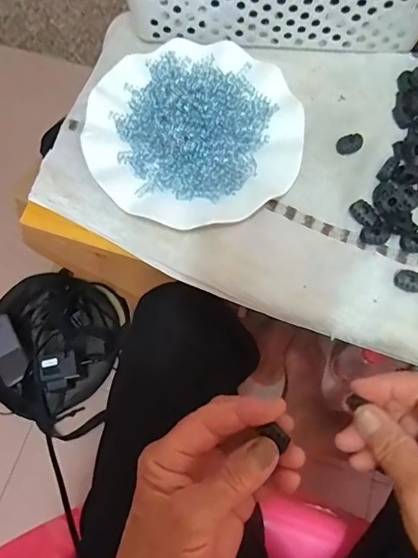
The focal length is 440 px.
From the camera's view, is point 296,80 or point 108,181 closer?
point 108,181

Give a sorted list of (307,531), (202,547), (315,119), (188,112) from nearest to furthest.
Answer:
(202,547)
(188,112)
(315,119)
(307,531)

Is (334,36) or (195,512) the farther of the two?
(334,36)

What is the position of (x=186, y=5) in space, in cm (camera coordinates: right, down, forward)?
(-2.0, -23.9, 38.8)

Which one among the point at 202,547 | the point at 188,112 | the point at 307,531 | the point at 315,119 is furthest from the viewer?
the point at 307,531

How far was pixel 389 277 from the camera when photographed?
1.148ft

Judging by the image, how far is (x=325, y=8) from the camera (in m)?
0.379

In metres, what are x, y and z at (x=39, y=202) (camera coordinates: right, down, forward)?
(-0.146, -0.065, 0.381)

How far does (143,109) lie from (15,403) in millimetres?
615

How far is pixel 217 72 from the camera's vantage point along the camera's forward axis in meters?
0.392

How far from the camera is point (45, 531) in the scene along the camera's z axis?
39.5 cm

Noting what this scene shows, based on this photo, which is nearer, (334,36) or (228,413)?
(228,413)

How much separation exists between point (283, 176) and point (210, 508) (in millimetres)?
247

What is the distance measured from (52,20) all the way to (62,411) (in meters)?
0.979

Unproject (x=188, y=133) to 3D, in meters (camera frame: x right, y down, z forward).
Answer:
(-0.016, -0.117, 0.359)

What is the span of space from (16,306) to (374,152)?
2.339 feet

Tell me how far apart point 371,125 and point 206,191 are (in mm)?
164

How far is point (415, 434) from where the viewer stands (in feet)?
0.905

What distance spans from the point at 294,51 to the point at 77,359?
60.5 centimetres

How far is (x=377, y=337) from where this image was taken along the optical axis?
0.339 metres

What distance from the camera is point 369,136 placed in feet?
1.280

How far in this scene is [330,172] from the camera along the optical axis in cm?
38.1

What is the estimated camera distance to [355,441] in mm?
276
